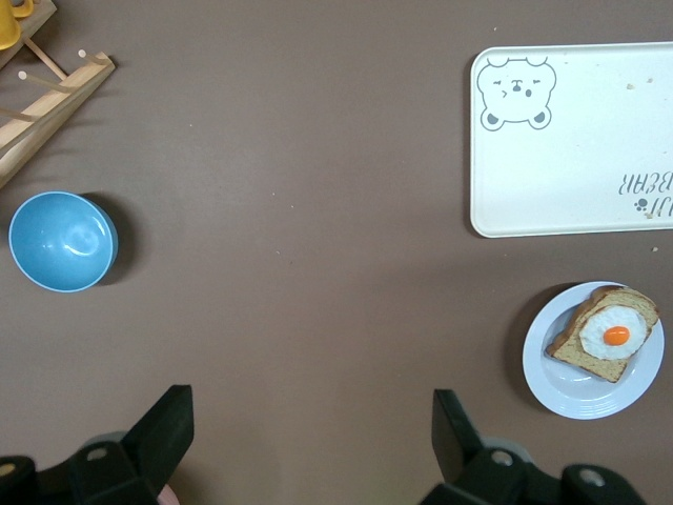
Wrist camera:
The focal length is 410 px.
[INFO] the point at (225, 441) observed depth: 643 millimeters
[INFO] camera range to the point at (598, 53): 576 millimeters
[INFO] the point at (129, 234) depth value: 588 millimeters
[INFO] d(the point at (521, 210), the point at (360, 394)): 373 millimeters
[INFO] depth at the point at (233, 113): 570 millimeters
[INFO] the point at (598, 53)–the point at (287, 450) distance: 756 millimeters
